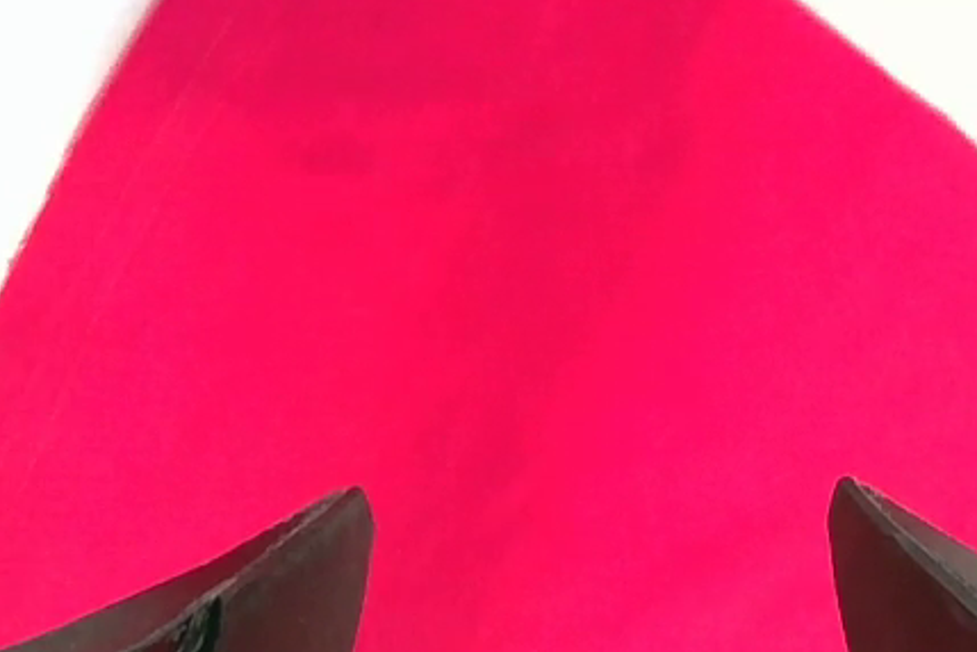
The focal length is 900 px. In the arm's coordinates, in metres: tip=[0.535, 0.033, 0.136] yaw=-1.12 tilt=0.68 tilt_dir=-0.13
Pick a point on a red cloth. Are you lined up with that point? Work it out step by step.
Red cloth: pixel (472, 201)
Where the gripper would land if lowered straight down: (432, 347)
Offset right in the image ≈ 0.013 m
Offset up in the image ≈ 0.039 m
Image right, in the arm's axes = (cos(yaw), sin(yaw)) = (cos(-1.12), sin(-1.12)) = (0.436, -0.900)
Image up, in the arm's axes = (-sin(yaw), cos(yaw)) = (0.900, 0.436)
Move = offset right · image right + offset up · image up = 0.013 · (0.436, -0.900) + 0.039 · (0.900, 0.436) = (0.041, 0.005) m
Target = tip + move = (0.535, 0.033) + (0.041, 0.005) = (0.576, 0.038) m
Length of the move = √(0.041² + 0.005²) = 0.041 m
Lined up (within 0.02 m)? 0.041 ≥ 0.02, so no
